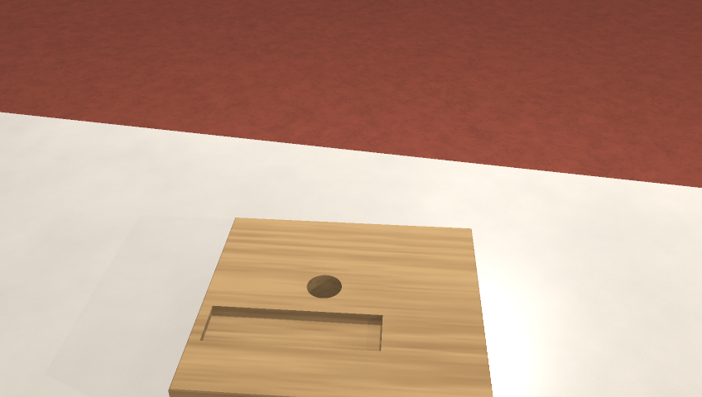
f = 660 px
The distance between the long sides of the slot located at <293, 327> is 22 mm.
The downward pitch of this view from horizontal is 33 degrees.
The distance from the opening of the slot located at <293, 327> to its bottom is 3 mm.
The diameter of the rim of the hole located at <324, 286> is 16 mm.
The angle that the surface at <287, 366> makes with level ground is 0 degrees.
